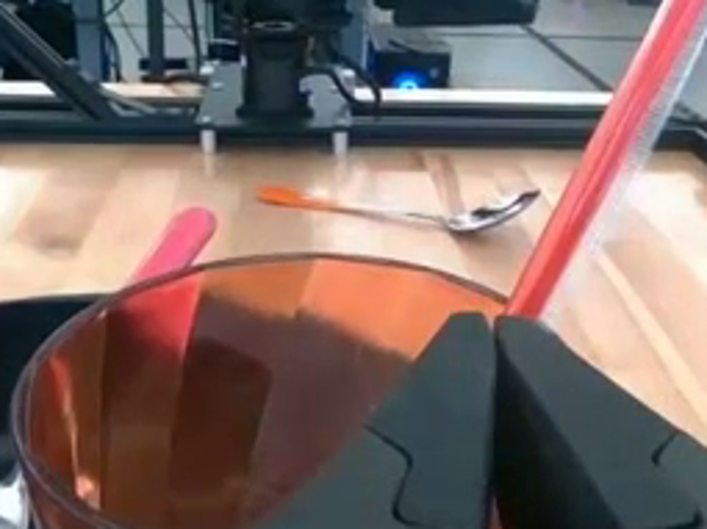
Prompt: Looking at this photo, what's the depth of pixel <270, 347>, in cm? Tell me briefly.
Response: The camera is separated from pixel <270, 347> by 20 cm.

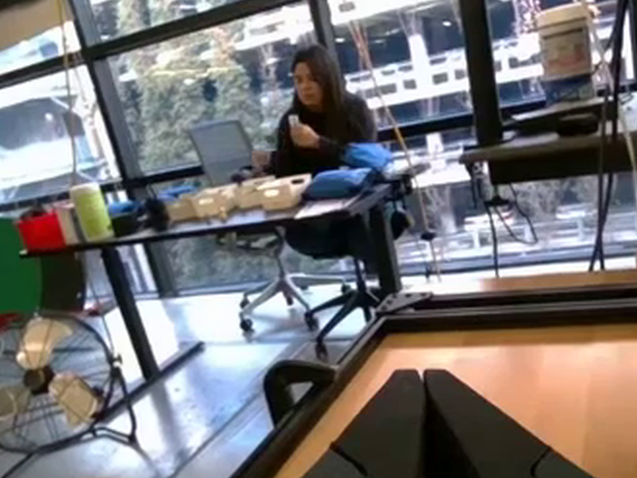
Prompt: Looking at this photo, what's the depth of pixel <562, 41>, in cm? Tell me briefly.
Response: The camera is separated from pixel <562, 41> by 132 cm.

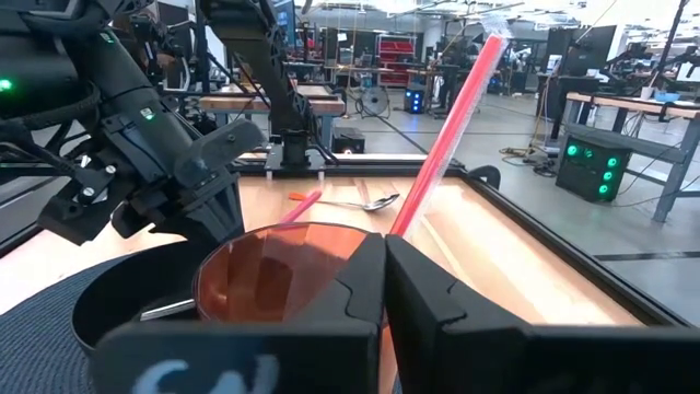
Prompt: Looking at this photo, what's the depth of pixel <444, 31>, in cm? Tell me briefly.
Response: The camera is separated from pixel <444, 31> by 499 cm.

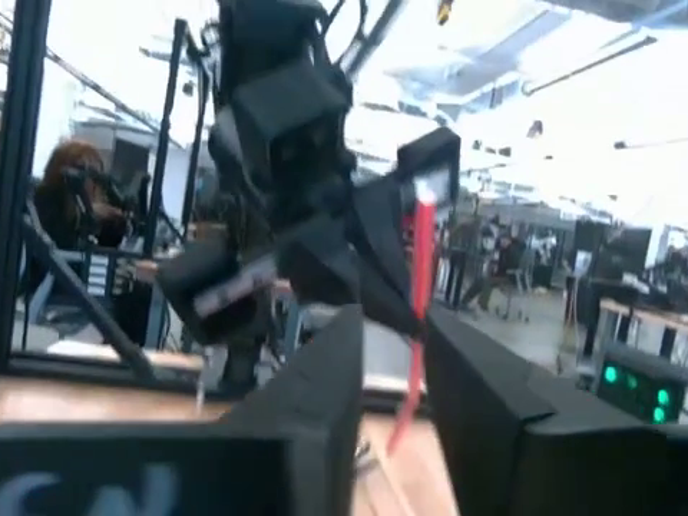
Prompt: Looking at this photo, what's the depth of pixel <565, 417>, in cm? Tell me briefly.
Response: The camera is separated from pixel <565, 417> by 6 cm.

